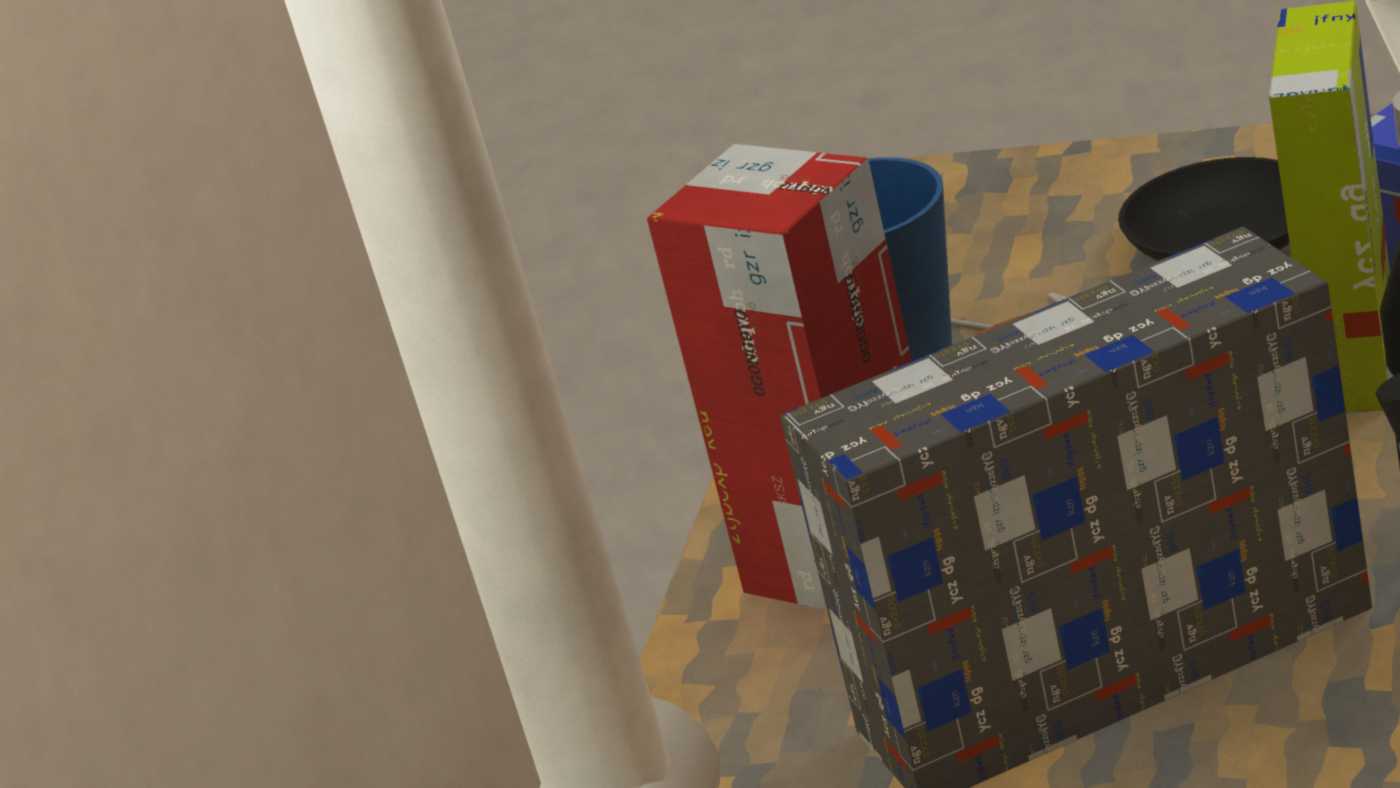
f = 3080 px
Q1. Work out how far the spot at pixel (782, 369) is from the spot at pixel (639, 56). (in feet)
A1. 10 feet

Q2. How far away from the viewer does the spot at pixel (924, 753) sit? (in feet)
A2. 4 feet

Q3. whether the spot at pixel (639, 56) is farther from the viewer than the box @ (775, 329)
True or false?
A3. true

